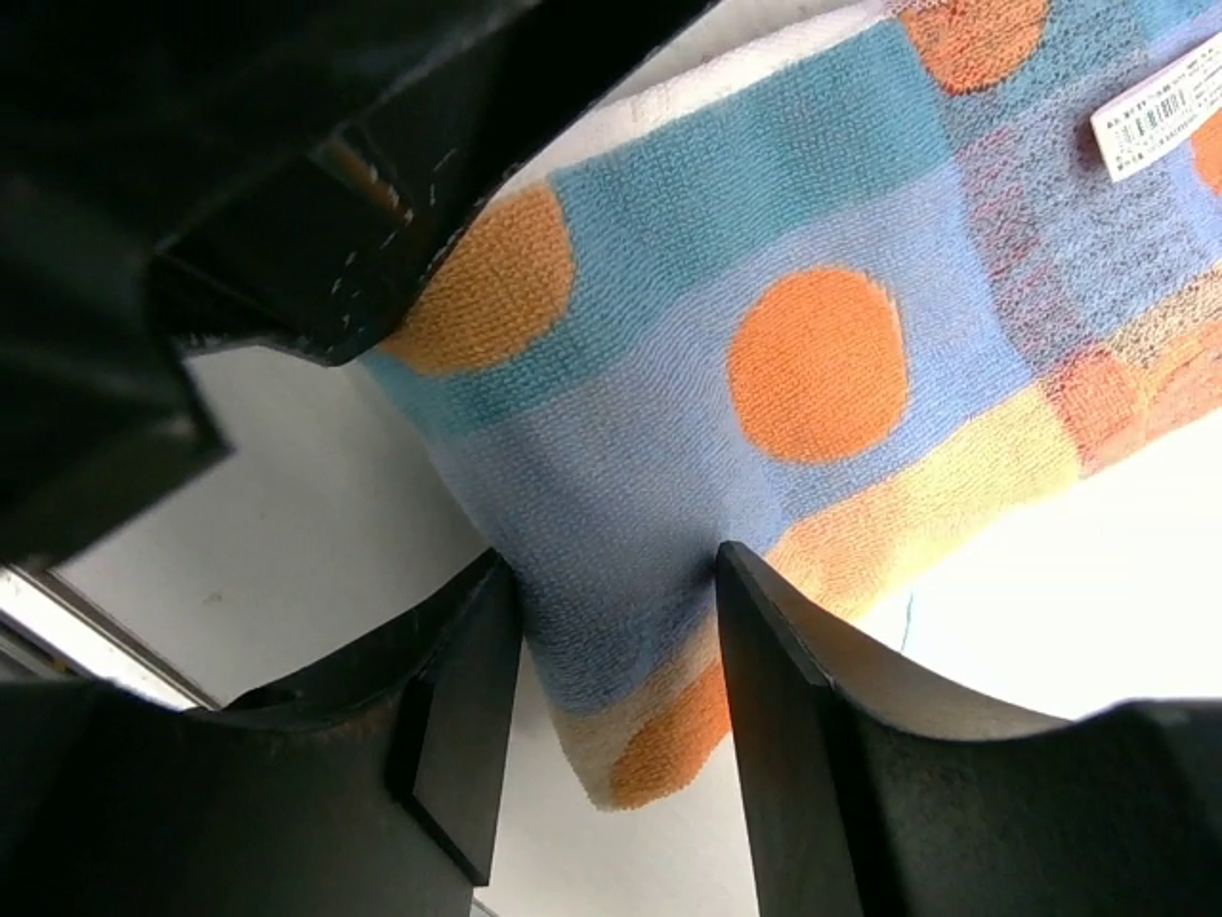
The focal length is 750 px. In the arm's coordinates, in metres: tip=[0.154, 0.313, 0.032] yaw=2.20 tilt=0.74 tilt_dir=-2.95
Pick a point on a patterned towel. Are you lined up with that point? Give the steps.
Patterned towel: at (829, 300)
Going straight down, the gripper lands at: (619, 560)
Error right in the picture ≈ 0.049 m
Error up in the picture ≈ 0.050 m
Picture right, in the arm's axes = (cos(yaw), sin(yaw)) = (cos(2.20), sin(2.20)) = (-0.589, 0.808)
Picture up, in the arm's axes = (-sin(yaw), cos(yaw)) = (-0.808, -0.589)
Move = error right × picture right + error up × picture up = 0.049 × (-0.589, 0.808) + 0.050 × (-0.808, -0.589) = (-0.069, 0.010) m
New position = tip + move = (0.154, 0.313) + (-0.069, 0.010) = (0.085, 0.323) m
Length of the move = √((-0.069)² + 0.010²) = 0.070 m
Lined up (within 0.02 m)? 0.070 ≥ 0.02, so no
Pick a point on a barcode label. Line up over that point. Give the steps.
Barcode label: at (1159, 113)
Going straight down, the gripper lands at: (619, 560)
Error right in the picture ≈ 0.131 m
Error up in the picture ≈ 0.092 m
Picture right, in the arm's axes = (cos(yaw), sin(yaw)) = (cos(2.20), sin(2.20)) = (-0.589, 0.808)
Picture up, in the arm's axes = (-sin(yaw), cos(yaw)) = (-0.808, -0.589)
Move = error right × picture right + error up × picture up = 0.131 × (-0.589, 0.808) + 0.092 × (-0.808, -0.589) = (-0.151, 0.052) m
New position = tip + move = (0.154, 0.313) + (-0.151, 0.052) = (0.003, 0.365) m
Length of the move = √((-0.151)² + 0.052²) = 0.160 m
Lined up to begin with (within 0.02 m)? 0.160 ≥ 0.02, so no
